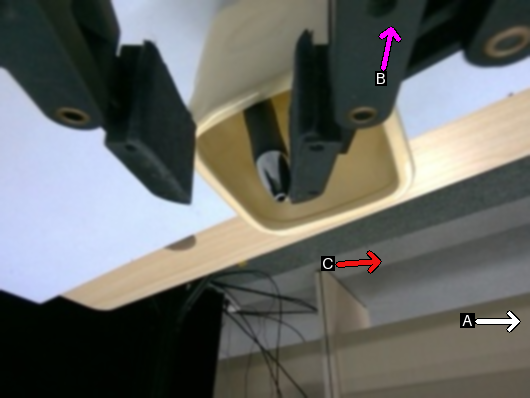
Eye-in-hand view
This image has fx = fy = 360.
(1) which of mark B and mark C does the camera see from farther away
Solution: mark C
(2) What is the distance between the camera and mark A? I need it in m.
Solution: 1.22 meters
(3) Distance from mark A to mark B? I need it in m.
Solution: 1.51 meters
